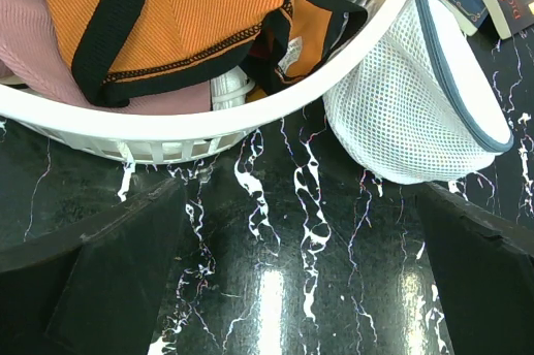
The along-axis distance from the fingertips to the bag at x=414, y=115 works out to 151 millimetres.
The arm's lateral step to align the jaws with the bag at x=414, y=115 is 91 millimetres to the right.
